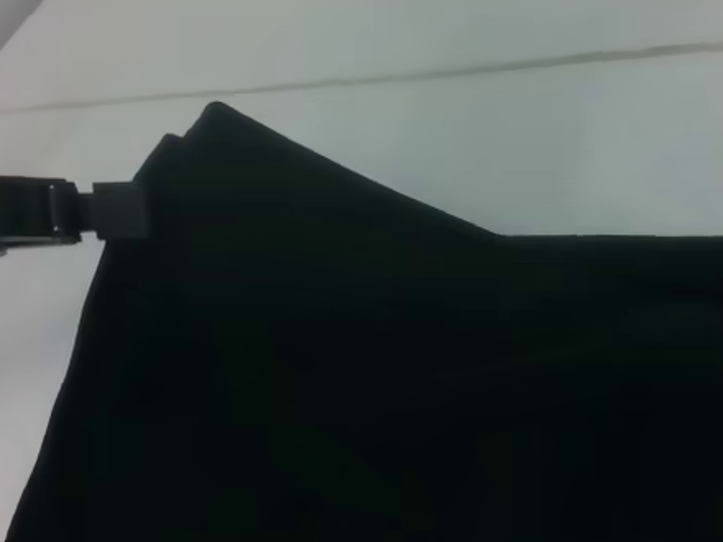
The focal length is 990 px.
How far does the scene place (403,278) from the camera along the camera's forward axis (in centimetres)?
35.4

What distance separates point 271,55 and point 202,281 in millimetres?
205

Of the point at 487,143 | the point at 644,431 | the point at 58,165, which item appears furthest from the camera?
the point at 58,165

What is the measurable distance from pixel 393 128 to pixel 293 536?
0.202 m

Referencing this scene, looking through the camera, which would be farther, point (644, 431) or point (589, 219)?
point (589, 219)

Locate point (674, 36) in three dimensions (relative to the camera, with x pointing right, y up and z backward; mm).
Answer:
(121, 90, -386)

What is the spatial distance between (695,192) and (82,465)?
245mm

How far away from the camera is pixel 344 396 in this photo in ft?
1.109

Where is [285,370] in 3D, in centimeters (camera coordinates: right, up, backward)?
(-2.8, -3.6, -36.1)

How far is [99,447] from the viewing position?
385 mm

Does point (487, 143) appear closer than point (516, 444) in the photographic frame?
No

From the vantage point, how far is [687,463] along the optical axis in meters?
0.262

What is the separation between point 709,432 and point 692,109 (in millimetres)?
138

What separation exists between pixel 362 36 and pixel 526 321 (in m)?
0.245

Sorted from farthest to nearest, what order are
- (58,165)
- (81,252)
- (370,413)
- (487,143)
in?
1. (58,165)
2. (81,252)
3. (487,143)
4. (370,413)

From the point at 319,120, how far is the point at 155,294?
0.133m

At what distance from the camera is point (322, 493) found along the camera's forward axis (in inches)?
12.49

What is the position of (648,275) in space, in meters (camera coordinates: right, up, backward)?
(0.089, -0.001, -0.307)

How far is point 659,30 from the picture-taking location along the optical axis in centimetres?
39.3

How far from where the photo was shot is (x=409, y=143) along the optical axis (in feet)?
1.422

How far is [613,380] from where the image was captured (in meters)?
0.287

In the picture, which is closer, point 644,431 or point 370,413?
point 644,431

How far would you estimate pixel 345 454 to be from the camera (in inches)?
12.66
